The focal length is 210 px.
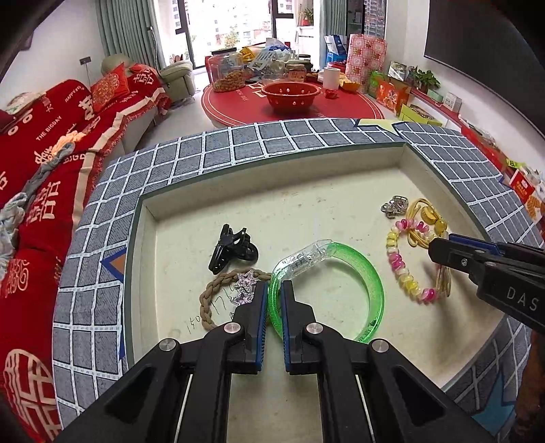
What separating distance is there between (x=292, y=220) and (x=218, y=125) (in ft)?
1.886

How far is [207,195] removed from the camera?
17.9cm

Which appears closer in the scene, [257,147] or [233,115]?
[257,147]

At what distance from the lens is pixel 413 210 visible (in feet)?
0.546

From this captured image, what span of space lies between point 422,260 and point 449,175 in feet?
0.587

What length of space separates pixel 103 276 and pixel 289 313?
18.7 centimetres

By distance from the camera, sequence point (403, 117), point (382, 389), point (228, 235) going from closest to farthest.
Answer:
point (382, 389)
point (228, 235)
point (403, 117)

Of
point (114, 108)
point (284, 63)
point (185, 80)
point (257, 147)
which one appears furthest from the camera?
point (185, 80)

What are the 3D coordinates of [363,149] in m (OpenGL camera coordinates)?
(0.091, 0.086, -0.190)

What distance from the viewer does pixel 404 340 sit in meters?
0.111

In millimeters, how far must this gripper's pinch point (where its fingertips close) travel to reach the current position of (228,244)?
43

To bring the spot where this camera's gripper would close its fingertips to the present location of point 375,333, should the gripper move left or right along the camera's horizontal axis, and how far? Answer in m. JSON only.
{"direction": "right", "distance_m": 0.067}

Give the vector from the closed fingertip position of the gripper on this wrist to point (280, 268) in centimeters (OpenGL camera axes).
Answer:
(0.4, 1.3, 0.4)

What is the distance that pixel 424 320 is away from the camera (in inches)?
4.58

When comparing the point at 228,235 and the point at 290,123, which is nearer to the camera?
the point at 228,235

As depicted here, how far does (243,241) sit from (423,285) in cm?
14.4

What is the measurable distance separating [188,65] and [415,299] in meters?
2.665

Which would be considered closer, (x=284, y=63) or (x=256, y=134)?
(x=256, y=134)

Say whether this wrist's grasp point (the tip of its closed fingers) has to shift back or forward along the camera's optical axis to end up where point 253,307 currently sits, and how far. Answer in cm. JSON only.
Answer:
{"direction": "back", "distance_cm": 3.7}

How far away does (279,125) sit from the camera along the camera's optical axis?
28.3cm

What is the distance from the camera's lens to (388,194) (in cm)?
18.9

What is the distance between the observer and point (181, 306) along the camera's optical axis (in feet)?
0.442

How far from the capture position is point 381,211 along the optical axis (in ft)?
0.577

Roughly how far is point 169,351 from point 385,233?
172 mm

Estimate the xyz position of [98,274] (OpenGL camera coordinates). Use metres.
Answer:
(-0.177, -0.042, -0.153)

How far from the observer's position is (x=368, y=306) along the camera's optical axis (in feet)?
0.419

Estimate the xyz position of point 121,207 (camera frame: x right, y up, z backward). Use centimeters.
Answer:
(-18.6, 3.2, -20.5)
